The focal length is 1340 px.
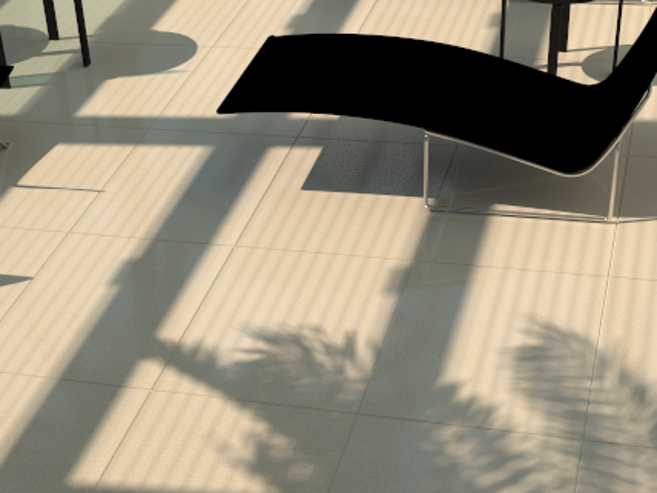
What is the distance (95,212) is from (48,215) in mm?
232

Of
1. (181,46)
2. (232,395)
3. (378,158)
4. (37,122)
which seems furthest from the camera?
(181,46)

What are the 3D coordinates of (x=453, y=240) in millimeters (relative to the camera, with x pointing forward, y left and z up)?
(6092, -551, 18)

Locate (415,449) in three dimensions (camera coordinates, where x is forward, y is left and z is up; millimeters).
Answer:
(4802, -313, -727)

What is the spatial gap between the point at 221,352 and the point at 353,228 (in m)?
1.12

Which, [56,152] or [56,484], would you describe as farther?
[56,152]

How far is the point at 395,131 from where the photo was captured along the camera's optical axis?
279 inches

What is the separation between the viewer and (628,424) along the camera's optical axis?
489 centimetres

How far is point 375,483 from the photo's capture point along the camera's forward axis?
4.64 metres

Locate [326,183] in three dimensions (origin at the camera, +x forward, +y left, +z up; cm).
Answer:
(662, 2, 30)

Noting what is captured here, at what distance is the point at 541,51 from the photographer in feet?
25.9

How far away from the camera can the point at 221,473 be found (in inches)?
186

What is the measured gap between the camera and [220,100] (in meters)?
7.53

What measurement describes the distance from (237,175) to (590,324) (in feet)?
6.81

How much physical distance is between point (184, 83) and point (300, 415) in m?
3.24

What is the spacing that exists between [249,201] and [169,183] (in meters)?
0.47

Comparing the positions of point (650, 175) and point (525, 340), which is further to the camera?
point (650, 175)

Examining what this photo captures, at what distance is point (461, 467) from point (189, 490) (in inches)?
37.8

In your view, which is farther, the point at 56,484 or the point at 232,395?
the point at 232,395

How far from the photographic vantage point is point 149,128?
7.28 metres

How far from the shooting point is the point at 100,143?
7.13m

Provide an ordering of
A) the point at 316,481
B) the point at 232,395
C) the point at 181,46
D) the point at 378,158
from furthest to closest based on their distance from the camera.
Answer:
the point at 181,46
the point at 378,158
the point at 232,395
the point at 316,481

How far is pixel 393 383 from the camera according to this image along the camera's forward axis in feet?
16.9
